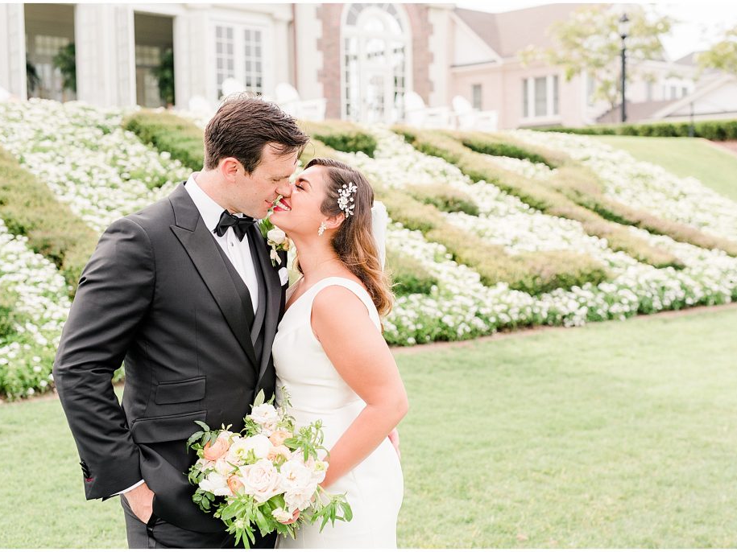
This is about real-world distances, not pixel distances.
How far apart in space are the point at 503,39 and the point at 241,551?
3996 cm

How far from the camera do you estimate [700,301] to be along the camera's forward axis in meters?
11.9

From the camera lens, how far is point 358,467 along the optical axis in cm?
288

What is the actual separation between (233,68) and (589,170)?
1052 centimetres

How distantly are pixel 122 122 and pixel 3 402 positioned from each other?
807cm

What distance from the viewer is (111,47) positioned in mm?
19911

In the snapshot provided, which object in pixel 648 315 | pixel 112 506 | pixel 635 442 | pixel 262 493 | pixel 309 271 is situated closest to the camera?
pixel 262 493

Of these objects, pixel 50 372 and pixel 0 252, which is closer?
pixel 50 372

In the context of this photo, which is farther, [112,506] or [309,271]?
[112,506]

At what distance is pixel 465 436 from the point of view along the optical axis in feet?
21.1

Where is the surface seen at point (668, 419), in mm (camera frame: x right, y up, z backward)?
(2685, -1288, -6951)

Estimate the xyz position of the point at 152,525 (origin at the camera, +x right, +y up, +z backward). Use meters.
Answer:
(-0.72, -0.84, -2.63)

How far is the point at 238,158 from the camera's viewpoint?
8.88 feet

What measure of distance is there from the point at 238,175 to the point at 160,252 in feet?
1.30

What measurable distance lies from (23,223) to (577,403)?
6.80m

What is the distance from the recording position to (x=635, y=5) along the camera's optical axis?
34490mm

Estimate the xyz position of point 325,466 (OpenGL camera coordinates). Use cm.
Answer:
(-14, -63, -260)

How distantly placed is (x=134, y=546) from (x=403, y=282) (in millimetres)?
7374

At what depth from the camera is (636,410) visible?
283 inches

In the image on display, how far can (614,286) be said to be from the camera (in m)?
11.2

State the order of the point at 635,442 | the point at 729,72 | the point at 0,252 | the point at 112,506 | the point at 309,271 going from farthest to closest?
the point at 729,72
the point at 0,252
the point at 635,442
the point at 112,506
the point at 309,271

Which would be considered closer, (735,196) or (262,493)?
(262,493)

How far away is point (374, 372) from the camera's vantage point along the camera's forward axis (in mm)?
2652
